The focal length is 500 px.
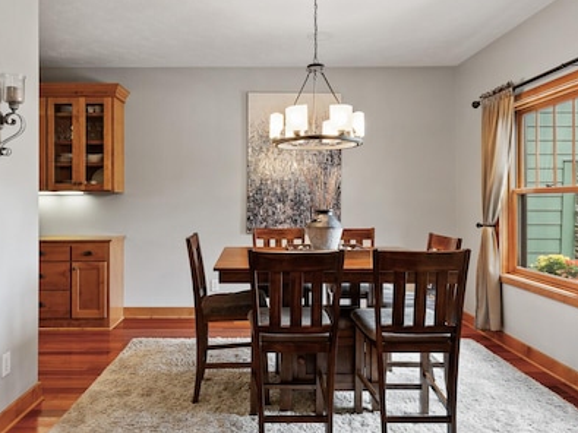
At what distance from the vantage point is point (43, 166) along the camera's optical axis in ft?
15.5

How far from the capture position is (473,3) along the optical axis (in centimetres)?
359

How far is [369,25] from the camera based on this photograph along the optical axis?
403 cm

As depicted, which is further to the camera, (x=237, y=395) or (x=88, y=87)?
(x=88, y=87)

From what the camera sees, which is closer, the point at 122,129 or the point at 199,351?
the point at 199,351

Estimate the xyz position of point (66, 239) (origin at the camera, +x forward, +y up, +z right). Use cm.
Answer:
(473, -22, -216)

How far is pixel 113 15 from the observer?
12.0 ft

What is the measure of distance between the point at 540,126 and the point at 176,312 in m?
3.82

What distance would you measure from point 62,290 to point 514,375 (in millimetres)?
3863

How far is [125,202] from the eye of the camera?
17.0 ft

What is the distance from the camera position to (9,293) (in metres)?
2.65

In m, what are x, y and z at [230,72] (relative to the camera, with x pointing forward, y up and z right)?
(5.22, 1.54, -0.63)

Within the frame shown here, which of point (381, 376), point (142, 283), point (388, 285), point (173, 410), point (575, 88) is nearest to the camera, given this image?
point (381, 376)

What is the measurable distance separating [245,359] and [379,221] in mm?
2255

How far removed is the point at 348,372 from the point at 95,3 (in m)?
3.02

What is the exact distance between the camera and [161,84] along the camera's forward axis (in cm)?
518

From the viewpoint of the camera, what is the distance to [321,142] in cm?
334

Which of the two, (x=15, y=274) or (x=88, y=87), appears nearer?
(x=15, y=274)

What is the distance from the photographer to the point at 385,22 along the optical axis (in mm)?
3967

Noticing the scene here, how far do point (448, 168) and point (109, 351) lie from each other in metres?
3.82

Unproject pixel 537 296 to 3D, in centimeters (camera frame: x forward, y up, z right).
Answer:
(386, -58, 183)

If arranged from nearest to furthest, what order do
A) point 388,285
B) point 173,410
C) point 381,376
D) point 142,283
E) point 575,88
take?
point 381,376 < point 173,410 < point 575,88 < point 388,285 < point 142,283

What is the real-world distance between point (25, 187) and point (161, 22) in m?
1.82
